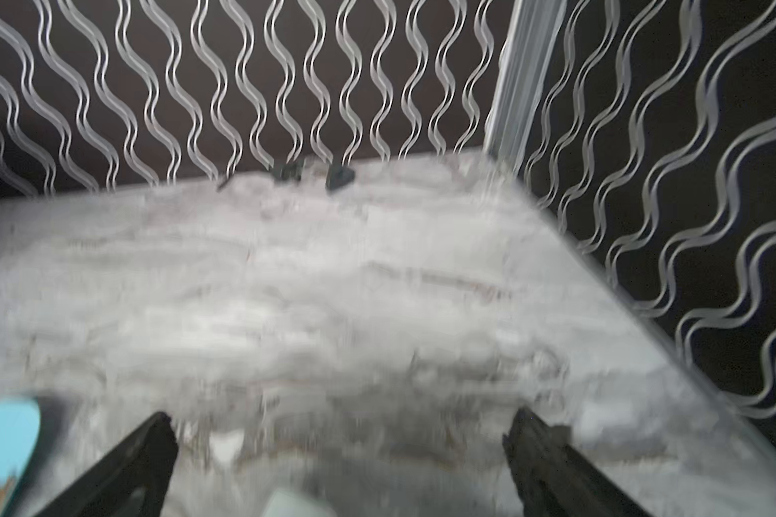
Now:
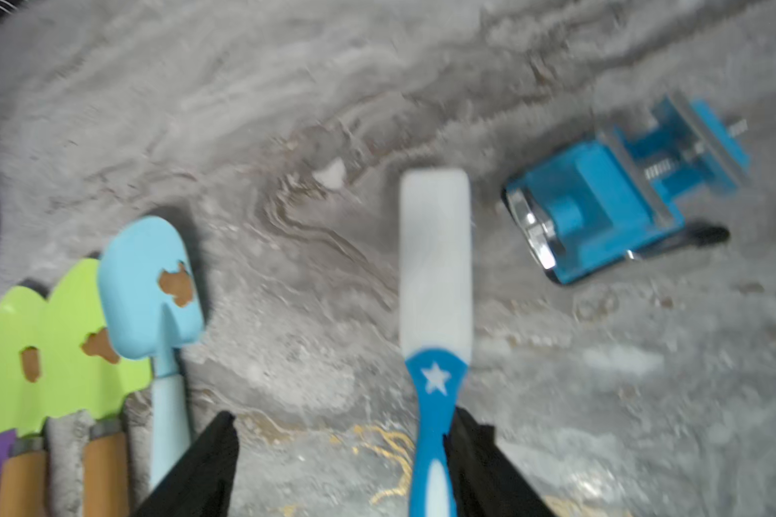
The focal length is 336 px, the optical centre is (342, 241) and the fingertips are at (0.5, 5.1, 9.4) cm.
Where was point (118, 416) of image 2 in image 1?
out of view
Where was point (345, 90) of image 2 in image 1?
[281, 365]
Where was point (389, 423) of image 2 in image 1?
out of view
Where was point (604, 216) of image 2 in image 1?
out of view
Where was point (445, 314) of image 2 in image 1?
out of view
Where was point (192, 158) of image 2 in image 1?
[119, 360]
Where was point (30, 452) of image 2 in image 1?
out of view
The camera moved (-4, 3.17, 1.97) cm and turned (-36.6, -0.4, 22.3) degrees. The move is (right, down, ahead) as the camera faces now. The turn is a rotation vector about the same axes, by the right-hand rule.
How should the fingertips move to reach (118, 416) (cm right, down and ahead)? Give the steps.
Match in image 1: out of view, so can't triangulate
Estimated depth ≈ 22.5 cm
Right of the camera ≈ -15.1 cm
Down from the camera ≈ 11.0 cm
Offset = (right, down, depth) − fingertips = (-15.1, 11.0, 22.5) − (0.5, 5.1, 9.4) = (-15.6, 5.9, 13.1) cm
Between the fingers? no
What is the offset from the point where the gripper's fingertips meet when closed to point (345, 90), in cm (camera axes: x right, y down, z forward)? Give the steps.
Match in image 1: (281, 365)
Lens distortion: small, but non-square pixels can throw off triangulation
Estimated depth ≈ 22.9 cm
Right of the camera ≈ 0.2 cm
Down from the camera ≈ -9.6 cm
Offset = (right, down, depth) − fingertips = (0.2, -9.6, 22.9) − (0.5, 5.1, 9.4) = (-0.3, -14.7, 13.5) cm
Between the fingers? no
